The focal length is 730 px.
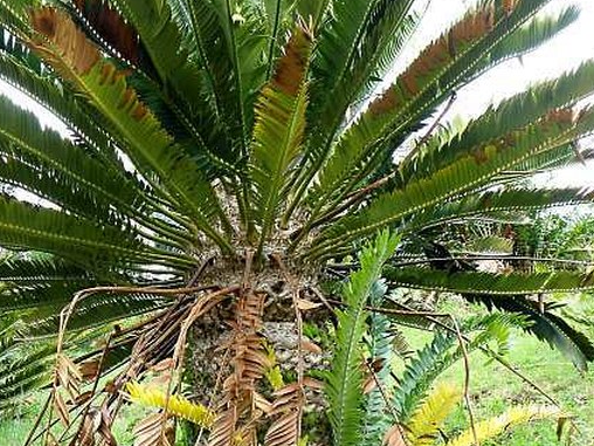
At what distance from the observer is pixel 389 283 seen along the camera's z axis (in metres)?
3.51

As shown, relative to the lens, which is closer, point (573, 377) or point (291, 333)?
point (291, 333)

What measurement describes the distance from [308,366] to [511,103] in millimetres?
1424

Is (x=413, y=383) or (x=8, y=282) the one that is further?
(x=8, y=282)

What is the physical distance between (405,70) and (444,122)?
4.16ft

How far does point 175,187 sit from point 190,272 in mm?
759

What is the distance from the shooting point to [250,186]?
3174 mm

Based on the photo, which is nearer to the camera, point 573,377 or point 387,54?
point 387,54

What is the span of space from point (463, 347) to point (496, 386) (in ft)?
9.64

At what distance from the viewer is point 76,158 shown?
2.98 meters

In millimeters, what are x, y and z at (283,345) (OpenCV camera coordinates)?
(-59, 538, 3165)

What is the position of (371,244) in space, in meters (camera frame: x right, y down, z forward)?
(0.28, 0.08, 2.79)

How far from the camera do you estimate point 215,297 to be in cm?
305

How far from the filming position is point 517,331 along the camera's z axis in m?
7.24

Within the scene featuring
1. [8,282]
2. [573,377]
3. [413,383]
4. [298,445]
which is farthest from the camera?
[573,377]

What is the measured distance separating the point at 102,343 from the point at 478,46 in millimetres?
2582

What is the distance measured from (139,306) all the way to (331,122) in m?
1.43

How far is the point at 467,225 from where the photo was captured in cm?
458

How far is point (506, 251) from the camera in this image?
5.09m

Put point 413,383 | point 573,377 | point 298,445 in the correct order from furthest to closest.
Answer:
point 573,377 → point 413,383 → point 298,445

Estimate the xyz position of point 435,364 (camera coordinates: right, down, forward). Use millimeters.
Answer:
(588, 602, 3099)

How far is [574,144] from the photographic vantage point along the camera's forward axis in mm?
2930

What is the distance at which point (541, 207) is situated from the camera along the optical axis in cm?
329
